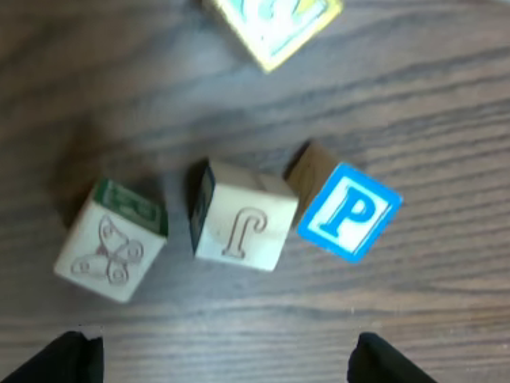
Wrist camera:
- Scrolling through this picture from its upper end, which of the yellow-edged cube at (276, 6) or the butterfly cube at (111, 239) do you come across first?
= the yellow-edged cube
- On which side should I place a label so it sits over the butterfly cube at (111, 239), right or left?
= left
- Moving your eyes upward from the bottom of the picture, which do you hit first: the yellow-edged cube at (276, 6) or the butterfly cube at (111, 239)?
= the butterfly cube
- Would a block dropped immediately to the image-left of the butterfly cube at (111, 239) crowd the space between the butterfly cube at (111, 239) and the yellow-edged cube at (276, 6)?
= no
